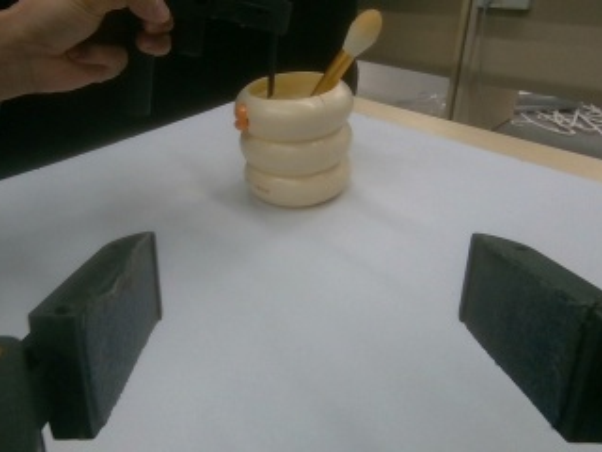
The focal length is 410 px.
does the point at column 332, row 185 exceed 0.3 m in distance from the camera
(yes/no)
Yes
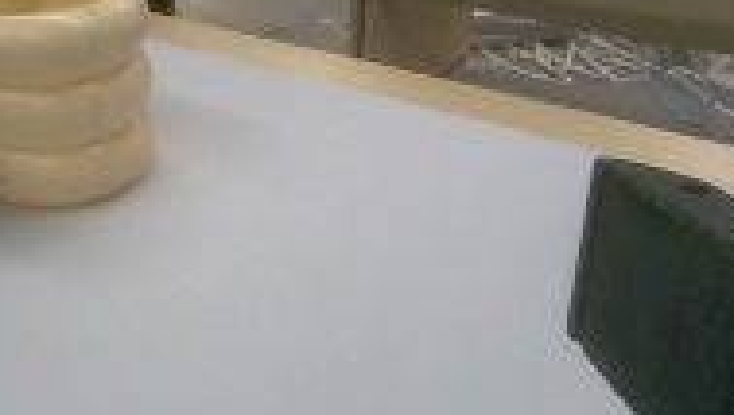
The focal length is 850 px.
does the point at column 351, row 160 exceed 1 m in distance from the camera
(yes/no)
No
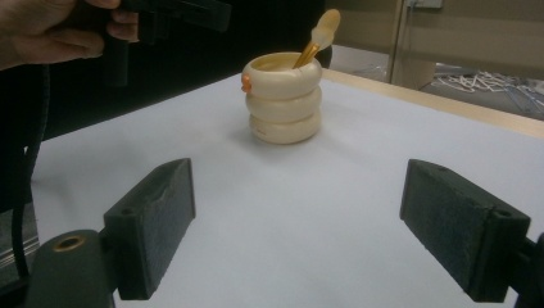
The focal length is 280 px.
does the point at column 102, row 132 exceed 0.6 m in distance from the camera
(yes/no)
No
